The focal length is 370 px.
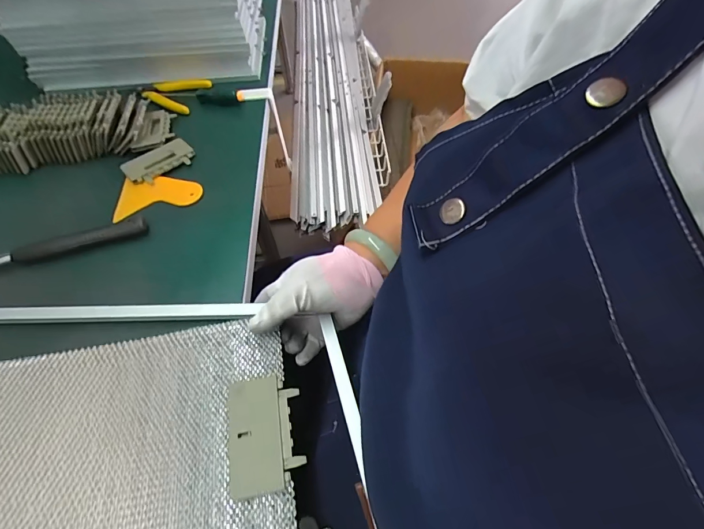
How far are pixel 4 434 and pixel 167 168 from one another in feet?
1.03

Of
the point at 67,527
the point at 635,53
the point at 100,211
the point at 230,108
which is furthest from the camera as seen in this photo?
the point at 230,108

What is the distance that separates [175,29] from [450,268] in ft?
1.89

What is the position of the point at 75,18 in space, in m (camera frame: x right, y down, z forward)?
(-0.403, -0.358, 0.542)

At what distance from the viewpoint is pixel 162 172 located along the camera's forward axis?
1.540 ft

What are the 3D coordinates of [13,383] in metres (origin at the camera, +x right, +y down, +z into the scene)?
(-0.286, 0.101, 0.315)

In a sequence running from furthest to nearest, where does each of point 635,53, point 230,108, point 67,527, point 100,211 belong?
point 230,108, point 100,211, point 67,527, point 635,53

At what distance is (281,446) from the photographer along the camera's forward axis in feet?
0.95

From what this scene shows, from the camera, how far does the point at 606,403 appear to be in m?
0.12

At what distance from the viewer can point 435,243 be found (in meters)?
0.20

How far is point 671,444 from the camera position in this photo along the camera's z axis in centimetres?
11.1

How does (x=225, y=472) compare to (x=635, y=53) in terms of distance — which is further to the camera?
(x=225, y=472)

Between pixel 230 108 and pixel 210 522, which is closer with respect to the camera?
pixel 210 522

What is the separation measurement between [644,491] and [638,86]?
147 millimetres

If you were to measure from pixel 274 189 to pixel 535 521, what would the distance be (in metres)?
1.47

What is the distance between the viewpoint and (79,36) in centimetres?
55.6

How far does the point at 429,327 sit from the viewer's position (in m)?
0.19

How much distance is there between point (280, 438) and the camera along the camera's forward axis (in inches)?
11.54

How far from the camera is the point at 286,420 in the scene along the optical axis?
0.988ft

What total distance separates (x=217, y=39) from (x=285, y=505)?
1.957 feet

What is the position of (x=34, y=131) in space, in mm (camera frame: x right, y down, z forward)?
(-393, -165, 461)

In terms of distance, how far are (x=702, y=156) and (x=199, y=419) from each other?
0.34m
